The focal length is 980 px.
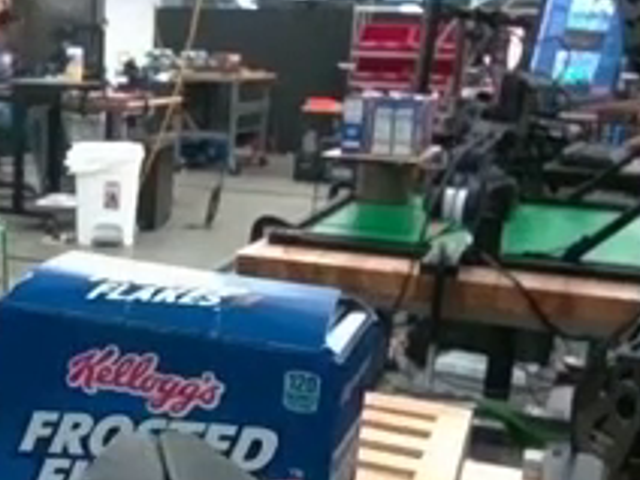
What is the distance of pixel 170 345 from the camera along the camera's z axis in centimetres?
19.2

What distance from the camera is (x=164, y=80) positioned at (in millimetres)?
5580

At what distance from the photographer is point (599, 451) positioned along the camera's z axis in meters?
0.71

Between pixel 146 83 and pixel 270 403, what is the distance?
217.88 inches

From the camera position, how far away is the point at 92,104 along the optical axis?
5.49 meters

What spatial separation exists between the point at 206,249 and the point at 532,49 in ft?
8.28

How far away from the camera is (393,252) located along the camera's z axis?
1930 mm

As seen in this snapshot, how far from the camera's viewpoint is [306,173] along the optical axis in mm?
5851

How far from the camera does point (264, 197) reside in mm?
5730

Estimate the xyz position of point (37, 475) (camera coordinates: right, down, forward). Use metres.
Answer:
(-0.058, 0.049, 0.196)

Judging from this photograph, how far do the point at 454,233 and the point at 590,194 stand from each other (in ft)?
1.52

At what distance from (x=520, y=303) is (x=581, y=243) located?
0.758ft

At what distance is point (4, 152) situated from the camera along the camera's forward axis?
18.301 ft

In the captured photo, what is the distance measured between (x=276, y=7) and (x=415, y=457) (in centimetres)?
536.4

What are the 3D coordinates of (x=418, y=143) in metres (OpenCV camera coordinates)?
(0.190, -0.200, 2.192)

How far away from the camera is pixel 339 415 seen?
194 millimetres

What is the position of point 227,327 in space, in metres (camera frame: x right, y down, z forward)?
(-0.018, 0.017, 0.192)
